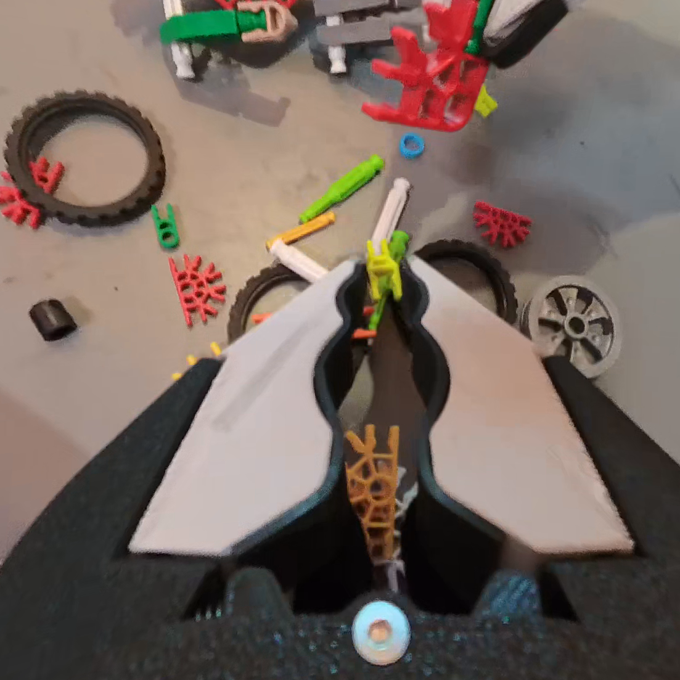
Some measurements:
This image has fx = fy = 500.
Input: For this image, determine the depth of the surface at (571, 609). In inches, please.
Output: 2.2
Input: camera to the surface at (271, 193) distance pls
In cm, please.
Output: 17.4
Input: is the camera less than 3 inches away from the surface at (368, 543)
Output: no
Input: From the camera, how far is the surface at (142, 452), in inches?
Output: 3.2
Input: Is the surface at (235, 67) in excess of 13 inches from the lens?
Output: no
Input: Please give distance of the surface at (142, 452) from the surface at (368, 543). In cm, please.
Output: 9.1
